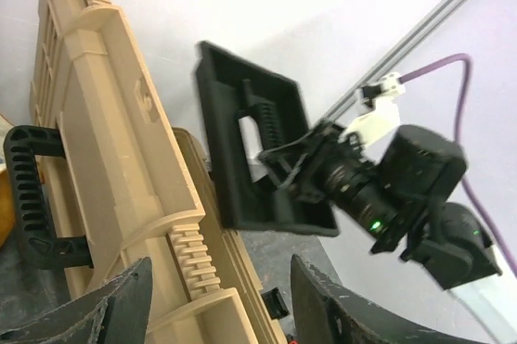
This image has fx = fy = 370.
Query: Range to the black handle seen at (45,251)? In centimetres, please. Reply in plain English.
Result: Approximately 28.7 cm.
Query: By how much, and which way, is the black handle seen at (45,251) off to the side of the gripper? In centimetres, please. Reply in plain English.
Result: Close to 14.0 cm to the left.
